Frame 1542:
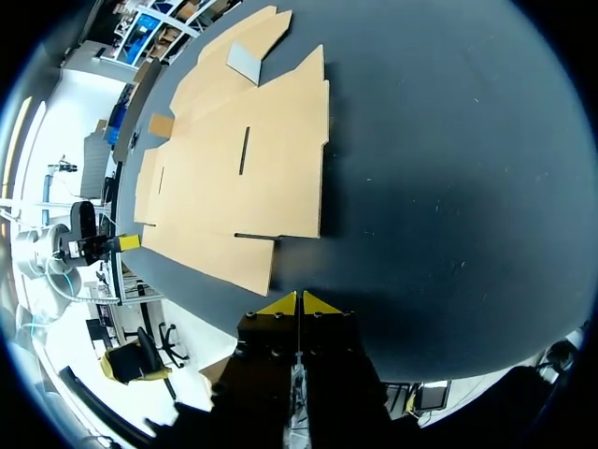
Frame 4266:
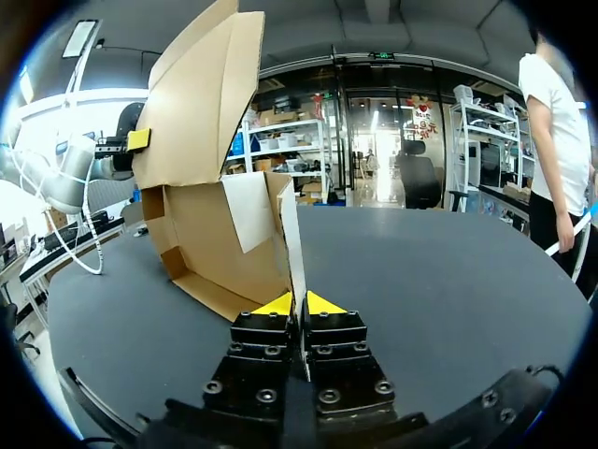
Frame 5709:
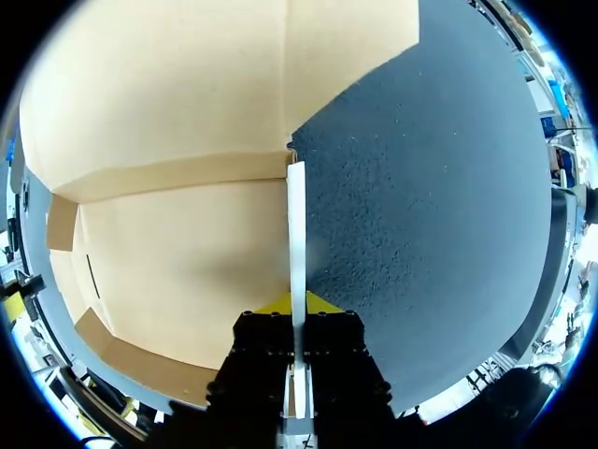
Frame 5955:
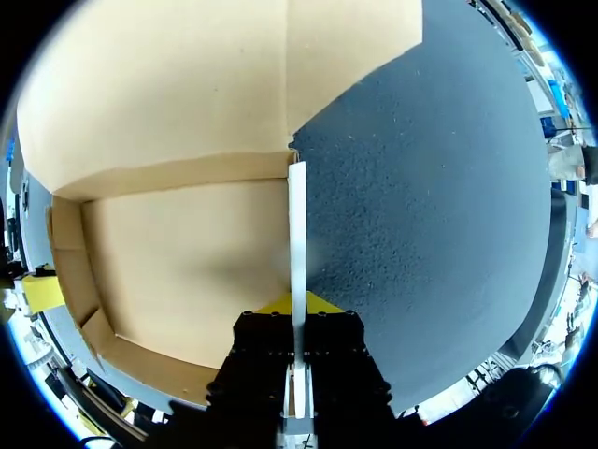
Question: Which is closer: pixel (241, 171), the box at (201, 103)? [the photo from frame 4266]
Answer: the box at (201, 103)

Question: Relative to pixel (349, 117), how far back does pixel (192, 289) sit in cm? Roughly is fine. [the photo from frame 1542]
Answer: 7 cm

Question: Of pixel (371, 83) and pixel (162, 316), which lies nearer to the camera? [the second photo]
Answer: pixel (162, 316)

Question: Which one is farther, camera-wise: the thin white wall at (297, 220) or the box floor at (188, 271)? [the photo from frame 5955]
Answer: the box floor

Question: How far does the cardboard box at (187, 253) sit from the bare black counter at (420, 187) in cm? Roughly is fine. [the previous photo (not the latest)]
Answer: 14 cm

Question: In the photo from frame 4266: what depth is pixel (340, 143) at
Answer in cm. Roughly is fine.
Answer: 242 cm

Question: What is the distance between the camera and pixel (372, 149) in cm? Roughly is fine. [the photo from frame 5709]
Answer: 10 cm

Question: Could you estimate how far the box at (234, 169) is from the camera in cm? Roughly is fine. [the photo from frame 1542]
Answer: 15 cm

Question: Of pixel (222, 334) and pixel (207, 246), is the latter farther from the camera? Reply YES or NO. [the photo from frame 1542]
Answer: NO

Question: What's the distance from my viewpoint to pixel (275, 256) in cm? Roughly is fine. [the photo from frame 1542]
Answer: 13 cm

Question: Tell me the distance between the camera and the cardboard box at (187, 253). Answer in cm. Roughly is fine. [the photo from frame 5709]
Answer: 10 cm

